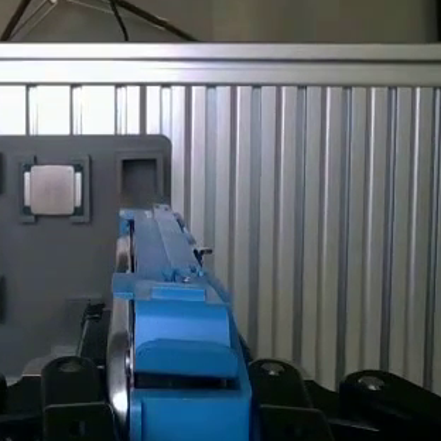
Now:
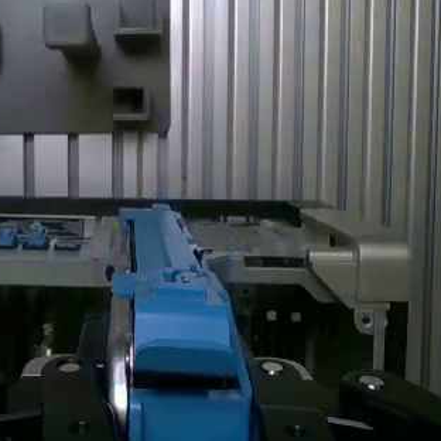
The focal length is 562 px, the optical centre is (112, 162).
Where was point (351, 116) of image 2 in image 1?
[347, 364]
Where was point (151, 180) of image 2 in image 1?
hidden
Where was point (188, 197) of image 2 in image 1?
hidden
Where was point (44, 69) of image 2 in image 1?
[48, 321]
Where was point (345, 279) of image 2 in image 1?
out of view
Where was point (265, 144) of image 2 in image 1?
hidden
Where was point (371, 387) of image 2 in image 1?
on the gripper
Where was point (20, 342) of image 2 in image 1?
out of view
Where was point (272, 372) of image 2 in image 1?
on the gripper
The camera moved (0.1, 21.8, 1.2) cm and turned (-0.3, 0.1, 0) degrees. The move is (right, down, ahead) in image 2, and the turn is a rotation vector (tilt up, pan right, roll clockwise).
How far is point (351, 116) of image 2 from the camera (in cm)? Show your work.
Same point in image 1: (347, 364)
Lens distortion: small
Corrected for the turn = (347, 364) rotated by (0.3, -0.1, 0) degrees = (345, 361)
Parallax in y = 361 - 116 = 245 px
Pixels from centre = 361 - 162 = 199 px
Depth = (focal length * move down - pixels from centre * move ahead) / parallax = (562 * 21.8 - 199 * 1.2) / 245 = (12251.6 - 238.8) / 245 = 12012.8 / 245 = 49.0 cm
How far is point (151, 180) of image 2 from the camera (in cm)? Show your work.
Same point in image 1: hidden, so can't triangulate
Estimated depth ≈ 49.0 cm
